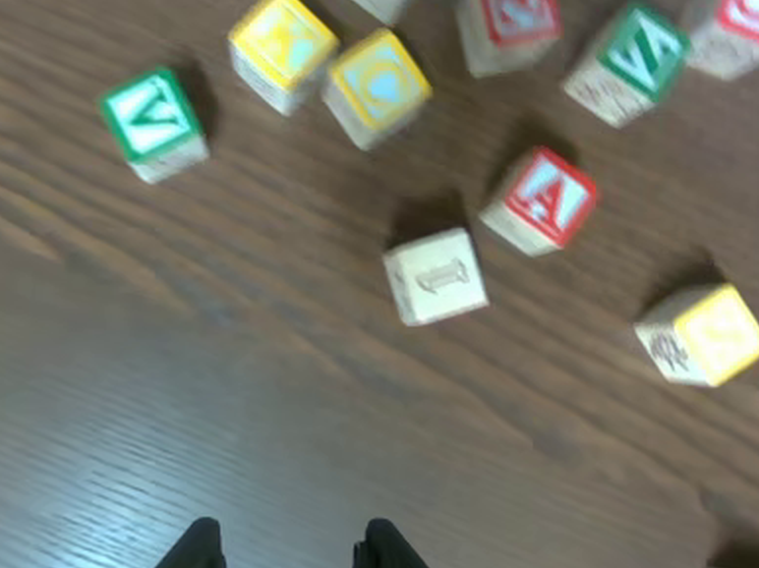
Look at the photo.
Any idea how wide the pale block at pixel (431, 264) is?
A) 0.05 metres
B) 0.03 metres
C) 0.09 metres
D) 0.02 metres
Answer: B
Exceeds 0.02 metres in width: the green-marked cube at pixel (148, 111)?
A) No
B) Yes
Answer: B
